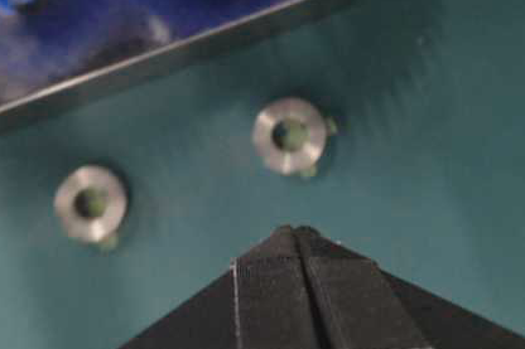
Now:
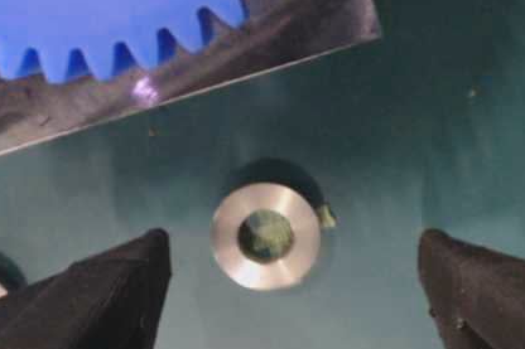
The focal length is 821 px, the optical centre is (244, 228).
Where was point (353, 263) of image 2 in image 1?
[351, 158]
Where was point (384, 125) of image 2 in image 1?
[366, 64]
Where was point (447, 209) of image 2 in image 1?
[411, 117]
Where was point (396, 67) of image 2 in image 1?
[371, 27]
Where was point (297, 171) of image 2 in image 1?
[310, 97]
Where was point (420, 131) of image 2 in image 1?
[390, 67]
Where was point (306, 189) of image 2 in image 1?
[316, 108]
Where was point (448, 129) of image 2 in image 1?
[408, 64]
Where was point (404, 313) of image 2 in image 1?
[388, 192]
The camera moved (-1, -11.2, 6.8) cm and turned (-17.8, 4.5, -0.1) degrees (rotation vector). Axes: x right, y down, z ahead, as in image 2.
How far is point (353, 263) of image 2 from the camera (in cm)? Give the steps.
Same point in image 1: (351, 158)
Lens distortion: small
With the camera's turn undone = (351, 158) rotated by (17.8, -4.5, 0.1) degrees = (292, -113)
Parallax in y = -113 - 263 = -376 px
Pixels from centre = -113 - 228 = -341 px
Depth = (focal length * move down - pixels from centre * move ahead) / parallax = (821 * (-11.2) - (-341) * 6.8) / (-376) = (-9195.2 - (-2318.8)) / (-376) = -6876.4 / (-376) = 18.3 cm
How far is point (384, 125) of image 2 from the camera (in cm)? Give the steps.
Same point in image 1: (366, 64)
Lens distortion: small
With the camera's turn undone = (366, 64) rotated by (17.8, -4.5, 0.1) degrees = (312, -226)
Parallax in y = -226 - 125 = -351 px
Pixels from centre = -226 - 228 = -454 px
Depth = (focal length * move down - pixels from centre * move ahead) / parallax = (821 * (-11.2) - (-454) * 6.8) / (-351) = (-9195.2 - (-3087.2)) / (-351) = -6108 / (-351) = 17.4 cm
